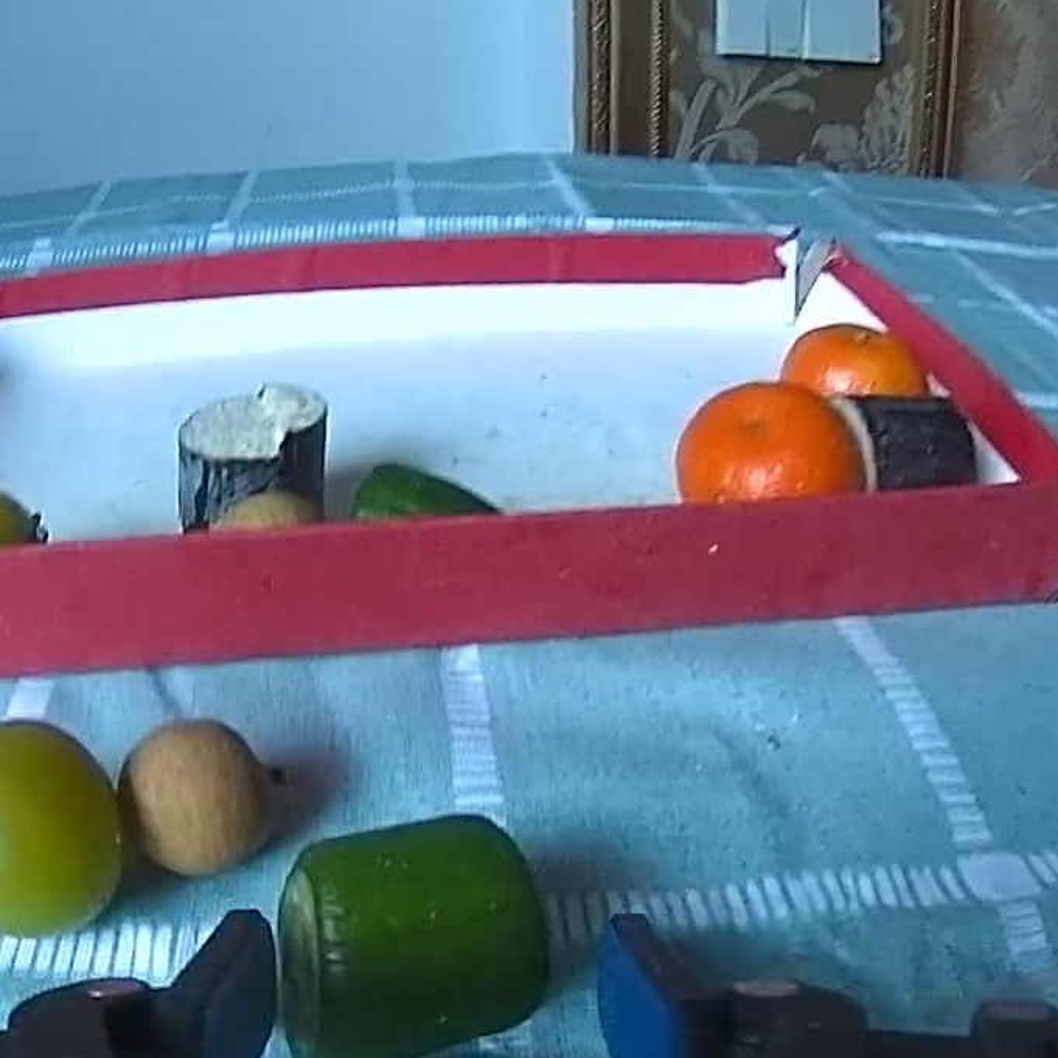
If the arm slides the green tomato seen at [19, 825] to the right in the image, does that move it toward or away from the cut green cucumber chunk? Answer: toward
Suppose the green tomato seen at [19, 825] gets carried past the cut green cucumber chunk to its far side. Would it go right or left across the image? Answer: right
